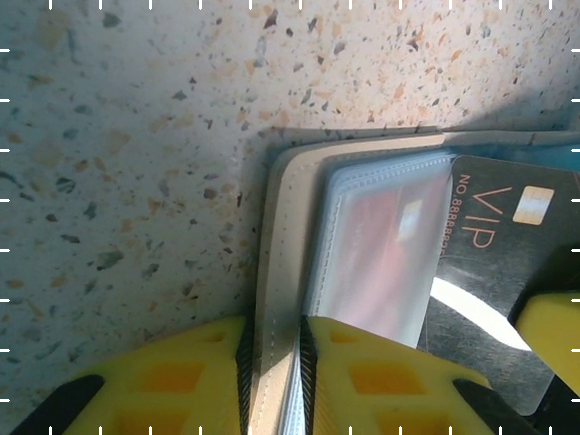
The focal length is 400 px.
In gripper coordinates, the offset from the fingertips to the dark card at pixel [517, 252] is 0.070 metres right, 0.004 metres up and 0.029 metres forward.
